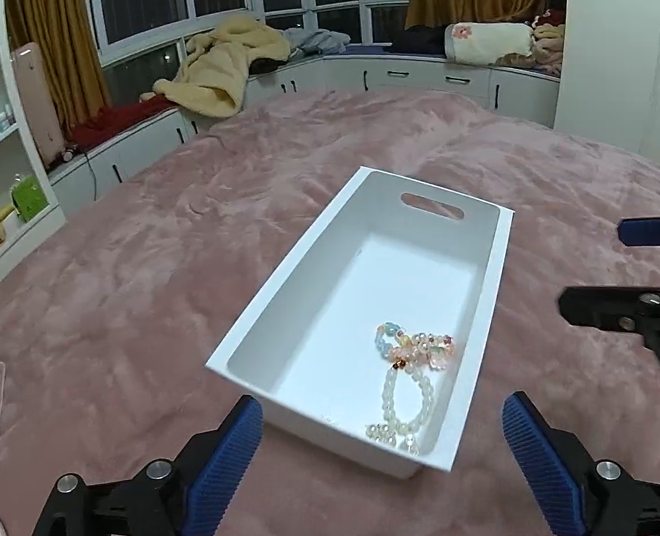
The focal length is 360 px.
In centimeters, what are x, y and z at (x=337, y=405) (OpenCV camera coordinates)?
(0.5, 13.0, 31.8)

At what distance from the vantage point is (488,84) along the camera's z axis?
1.509 meters

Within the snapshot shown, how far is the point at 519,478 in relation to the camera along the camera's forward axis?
23.7 cm

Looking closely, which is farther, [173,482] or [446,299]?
[446,299]

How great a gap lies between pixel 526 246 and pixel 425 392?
270 mm

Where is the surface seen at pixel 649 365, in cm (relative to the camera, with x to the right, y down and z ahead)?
(36.3, 10.4, 27.0)

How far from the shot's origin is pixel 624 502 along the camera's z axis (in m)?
0.046

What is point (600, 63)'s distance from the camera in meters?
0.873

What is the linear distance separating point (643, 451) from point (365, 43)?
289.3 centimetres

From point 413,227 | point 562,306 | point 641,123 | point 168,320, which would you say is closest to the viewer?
point 562,306

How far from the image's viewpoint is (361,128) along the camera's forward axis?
71.7 centimetres

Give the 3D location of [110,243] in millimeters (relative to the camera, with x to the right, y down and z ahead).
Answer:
(-477, -65, 658)

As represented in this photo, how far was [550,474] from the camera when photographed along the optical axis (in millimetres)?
69

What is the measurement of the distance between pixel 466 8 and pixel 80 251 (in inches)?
91.43

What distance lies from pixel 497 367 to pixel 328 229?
22.1cm

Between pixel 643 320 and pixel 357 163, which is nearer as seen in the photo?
pixel 643 320

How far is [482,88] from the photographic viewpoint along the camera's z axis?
1543 millimetres

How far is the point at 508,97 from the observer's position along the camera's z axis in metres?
1.475

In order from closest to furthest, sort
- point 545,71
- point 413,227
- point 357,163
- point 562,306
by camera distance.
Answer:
1. point 562,306
2. point 413,227
3. point 357,163
4. point 545,71

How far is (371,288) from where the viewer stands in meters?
0.415

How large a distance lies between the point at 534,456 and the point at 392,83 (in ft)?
6.974

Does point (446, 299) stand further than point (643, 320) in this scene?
Yes

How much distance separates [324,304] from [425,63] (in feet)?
5.881
